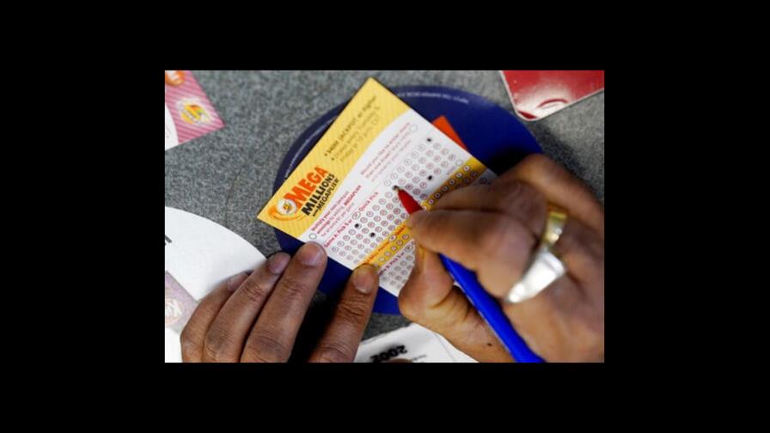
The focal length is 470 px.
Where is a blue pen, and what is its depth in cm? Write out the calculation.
Location: (481, 300)
Opposite edges: (395, 188), (529, 362)
Size in the image = sqrt((529 - 395)**2 + (362 - 188)**2) = 220 px
True size ~ 9.5 cm
Depth = focal length * true size / size in the image = 470 * 9.5 / 220 = 20.3 cm
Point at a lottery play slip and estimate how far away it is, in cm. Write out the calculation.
Location: (368, 181)
Opposite edges: (301, 240), (436, 128)
Size in the image = sqrt((436 - 301)**2 + (240 - 128)**2) = 175 px
True size ~ 8.4 cm
Depth = focal length * true size / size in the image = 470 * 8.4 / 175 = 22.6 cm
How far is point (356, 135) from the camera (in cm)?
21.4
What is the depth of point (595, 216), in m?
0.21
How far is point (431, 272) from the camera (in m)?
0.22
